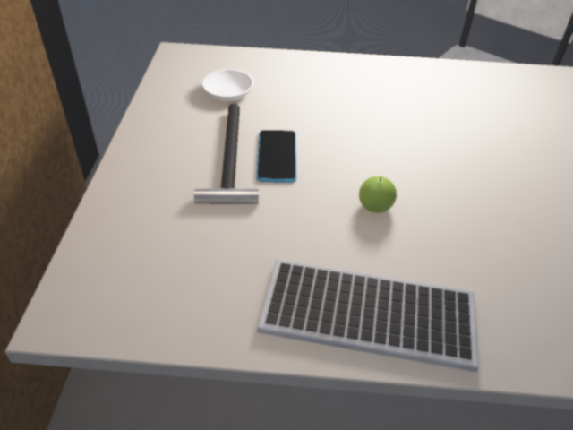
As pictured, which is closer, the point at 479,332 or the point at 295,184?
the point at 479,332

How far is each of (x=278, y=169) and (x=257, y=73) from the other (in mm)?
356

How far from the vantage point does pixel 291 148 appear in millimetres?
1072

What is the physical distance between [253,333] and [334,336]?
4.44 inches

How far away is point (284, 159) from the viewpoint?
1.048 meters

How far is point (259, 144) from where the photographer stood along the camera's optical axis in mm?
1078

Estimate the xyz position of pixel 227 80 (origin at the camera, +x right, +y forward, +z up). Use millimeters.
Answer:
(-131, 1239, 300)

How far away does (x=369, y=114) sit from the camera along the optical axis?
46.27 inches

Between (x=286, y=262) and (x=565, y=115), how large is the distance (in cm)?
74.1

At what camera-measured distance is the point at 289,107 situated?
118.7 cm

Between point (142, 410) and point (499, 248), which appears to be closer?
point (499, 248)

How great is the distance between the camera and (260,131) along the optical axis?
1109mm

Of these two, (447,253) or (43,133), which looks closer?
(447,253)

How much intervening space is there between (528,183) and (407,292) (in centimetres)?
38.1

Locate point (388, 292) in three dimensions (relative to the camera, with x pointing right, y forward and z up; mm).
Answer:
(149, 817, -114)

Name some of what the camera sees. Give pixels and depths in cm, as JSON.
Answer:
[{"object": "hammer", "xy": [228, 171], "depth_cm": 99.1}, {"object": "keyboard", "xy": [372, 314], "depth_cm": 78.8}, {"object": "phone", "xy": [277, 156], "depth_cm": 105.3}, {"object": "bowl", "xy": [227, 84], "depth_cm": 123.6}]

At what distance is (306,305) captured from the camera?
79.6cm

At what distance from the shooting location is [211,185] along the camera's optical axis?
1.001 m
